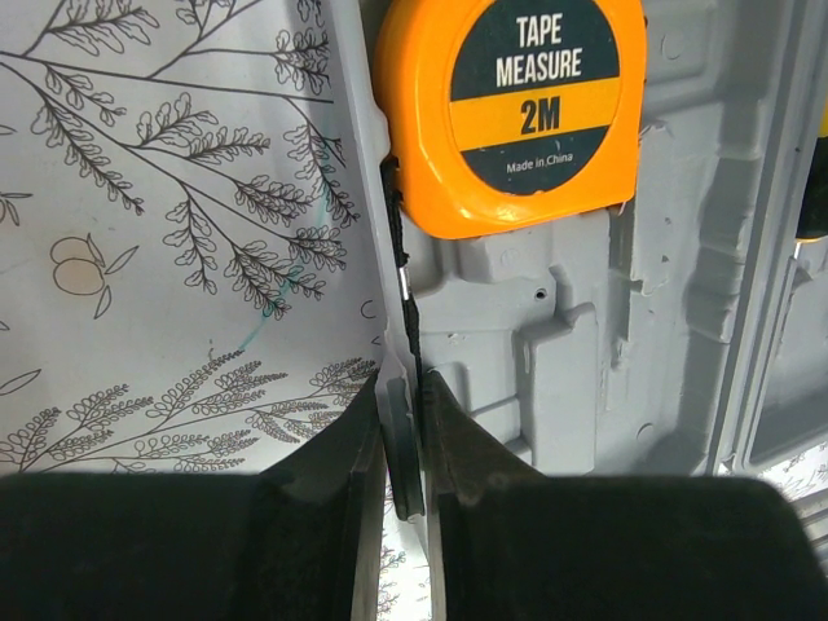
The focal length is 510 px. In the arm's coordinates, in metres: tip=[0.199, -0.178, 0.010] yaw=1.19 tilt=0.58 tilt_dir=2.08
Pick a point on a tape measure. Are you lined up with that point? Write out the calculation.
Tape measure: pixel (510, 97)
Going straight down, the gripper lands at: (403, 378)
Offset right in the picture ≈ 0.014 m
Offset up in the picture ≈ 0.077 m
Picture right, in the arm's axes = (cos(yaw), sin(yaw)) = (cos(1.19), sin(1.19)) = (0.372, 0.928)
Picture up, in the arm's axes = (-sin(yaw), cos(yaw)) = (-0.928, 0.372)
Move = offset right × picture right + offset up × picture up = 0.014 × (0.372, 0.928) + 0.077 × (-0.928, 0.372) = (-0.066, 0.042) m
Goal = tip + move = (0.199, -0.178) + (-0.066, 0.042) = (0.133, -0.136) m
Length of the move = √((-0.066)² + 0.042²) = 0.078 m
Lined up (within 0.02 m)? 0.078 ≥ 0.02, so no
